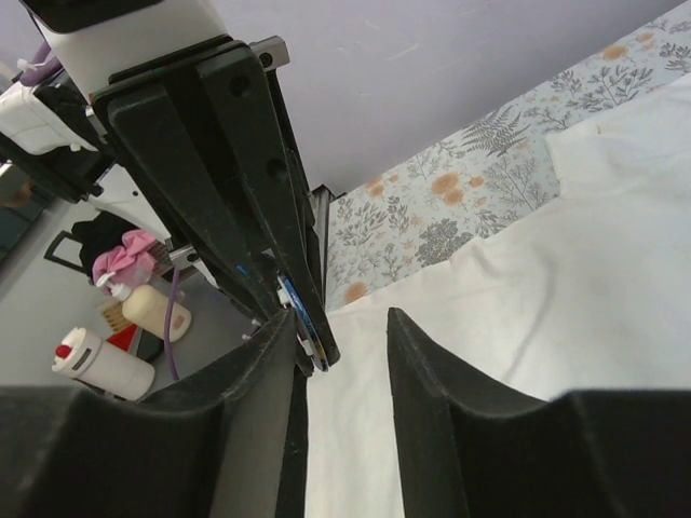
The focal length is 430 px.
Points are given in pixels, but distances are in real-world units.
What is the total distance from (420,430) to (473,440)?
35 mm

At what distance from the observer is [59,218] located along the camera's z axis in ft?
7.18

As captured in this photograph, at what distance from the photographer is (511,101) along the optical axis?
0.68 m

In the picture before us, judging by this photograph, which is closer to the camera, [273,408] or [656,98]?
[273,408]

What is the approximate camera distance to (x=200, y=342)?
2.660 feet

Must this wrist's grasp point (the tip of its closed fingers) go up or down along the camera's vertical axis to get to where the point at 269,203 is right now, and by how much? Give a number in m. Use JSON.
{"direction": "up", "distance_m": 0.042}

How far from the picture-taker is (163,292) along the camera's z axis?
912 mm

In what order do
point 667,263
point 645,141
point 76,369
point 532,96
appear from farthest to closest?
point 76,369
point 532,96
point 645,141
point 667,263

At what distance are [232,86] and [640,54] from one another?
25.71 inches

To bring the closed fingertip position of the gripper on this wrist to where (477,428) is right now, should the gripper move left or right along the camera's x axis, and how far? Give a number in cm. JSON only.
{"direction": "right", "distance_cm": 1.6}

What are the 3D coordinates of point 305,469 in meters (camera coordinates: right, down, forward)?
(-0.048, 0.240, 0.491)

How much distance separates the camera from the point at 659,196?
0.43 metres

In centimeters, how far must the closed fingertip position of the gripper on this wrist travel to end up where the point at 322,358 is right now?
2.5

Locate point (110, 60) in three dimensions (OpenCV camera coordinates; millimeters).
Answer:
(-83, -71, 147)

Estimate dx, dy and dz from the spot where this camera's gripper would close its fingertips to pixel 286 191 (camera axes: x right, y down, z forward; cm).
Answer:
(-2.2, -4.7, 1.7)

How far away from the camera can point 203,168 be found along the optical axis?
6.16 inches

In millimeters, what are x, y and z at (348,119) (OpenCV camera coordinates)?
(4, -265, 776)

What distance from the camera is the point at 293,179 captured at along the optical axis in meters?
0.17

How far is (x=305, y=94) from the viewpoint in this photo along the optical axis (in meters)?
0.74

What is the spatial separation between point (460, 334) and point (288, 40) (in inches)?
20.90

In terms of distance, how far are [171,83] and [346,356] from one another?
1.491ft

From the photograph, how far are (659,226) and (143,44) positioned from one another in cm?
46.9

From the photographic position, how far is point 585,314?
405 millimetres

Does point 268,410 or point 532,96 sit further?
point 532,96

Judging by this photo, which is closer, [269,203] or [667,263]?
[269,203]

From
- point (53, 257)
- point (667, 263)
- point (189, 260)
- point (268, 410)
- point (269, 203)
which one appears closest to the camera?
point (268, 410)

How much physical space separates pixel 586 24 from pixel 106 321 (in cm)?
131.9
